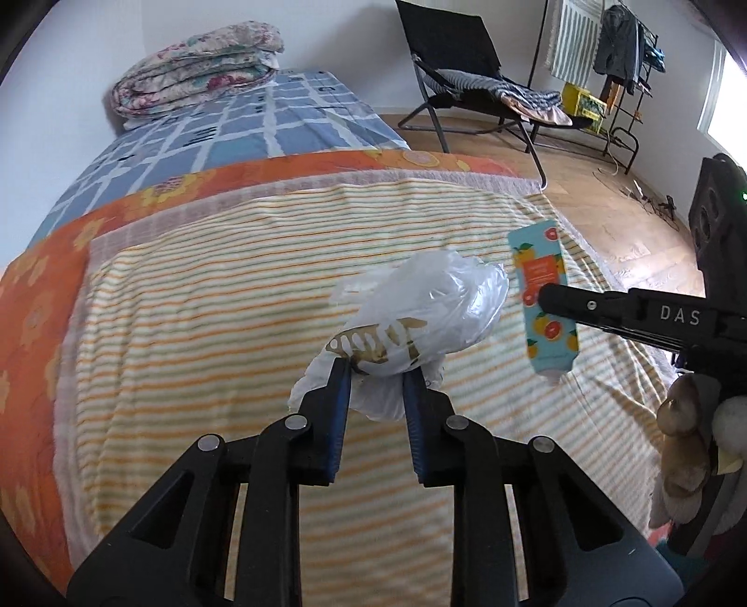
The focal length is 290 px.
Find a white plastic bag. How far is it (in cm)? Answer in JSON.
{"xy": [429, 308], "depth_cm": 11.4}
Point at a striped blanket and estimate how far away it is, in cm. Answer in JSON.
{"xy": [206, 321], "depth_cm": 19.2}
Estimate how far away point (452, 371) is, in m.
0.190
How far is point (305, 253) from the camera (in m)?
0.243
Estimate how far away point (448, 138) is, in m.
1.327
